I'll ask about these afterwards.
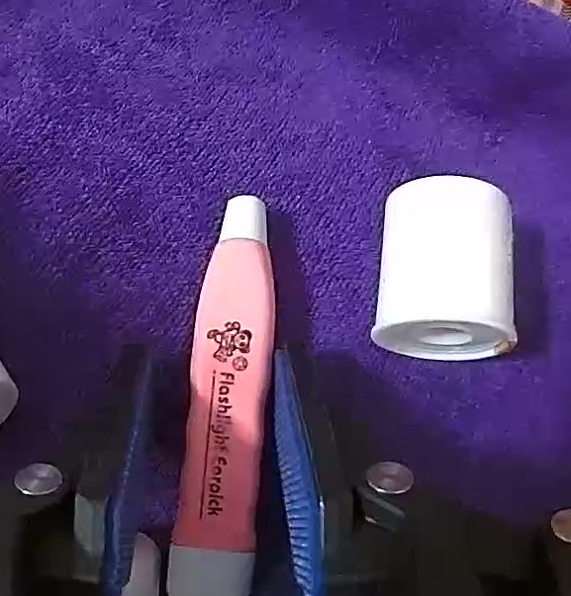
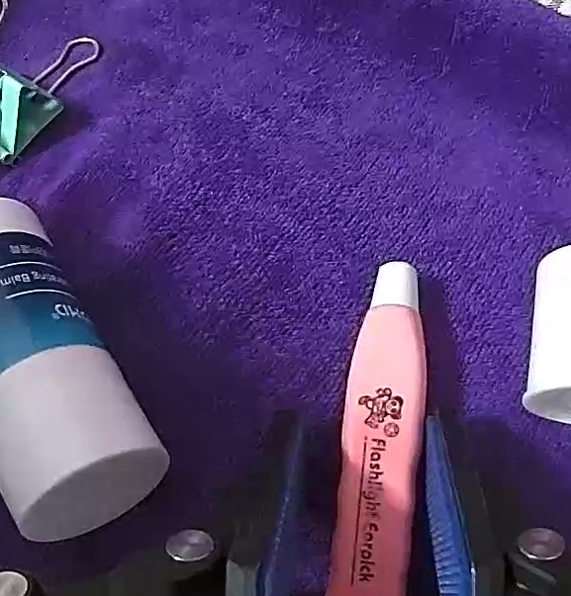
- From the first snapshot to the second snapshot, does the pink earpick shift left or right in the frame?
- Right
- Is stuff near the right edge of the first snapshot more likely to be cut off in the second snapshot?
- Yes
